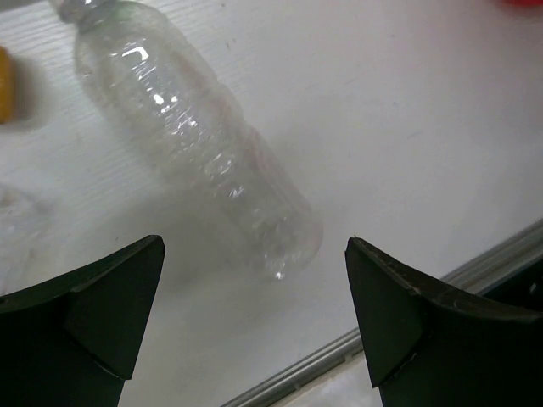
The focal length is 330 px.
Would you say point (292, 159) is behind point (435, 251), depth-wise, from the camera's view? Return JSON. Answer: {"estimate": false}
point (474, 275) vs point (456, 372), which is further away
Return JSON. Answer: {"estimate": "point (474, 275)"}
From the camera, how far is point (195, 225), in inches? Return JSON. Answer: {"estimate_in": 10}
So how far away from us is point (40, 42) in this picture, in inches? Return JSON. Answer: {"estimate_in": 7}
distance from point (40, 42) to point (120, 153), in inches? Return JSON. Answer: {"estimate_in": 3}
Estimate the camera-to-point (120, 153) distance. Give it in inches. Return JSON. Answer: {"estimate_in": 8}
